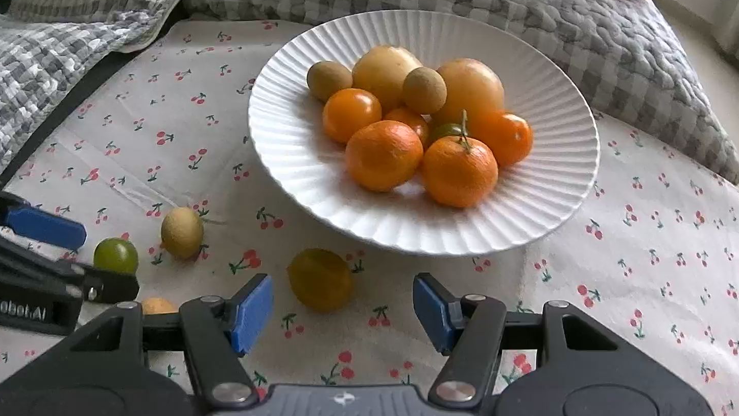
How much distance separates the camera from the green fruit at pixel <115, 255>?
It's roughly 18.0 centimetres from the lens.

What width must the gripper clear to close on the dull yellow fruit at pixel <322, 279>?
I'd put it at 3.0 centimetres.

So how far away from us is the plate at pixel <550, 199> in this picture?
17.1 centimetres.

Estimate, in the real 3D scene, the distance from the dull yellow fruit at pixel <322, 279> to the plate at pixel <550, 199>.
I get 12.0 centimetres.

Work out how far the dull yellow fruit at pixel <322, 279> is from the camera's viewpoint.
Approximately 17.2 centimetres.

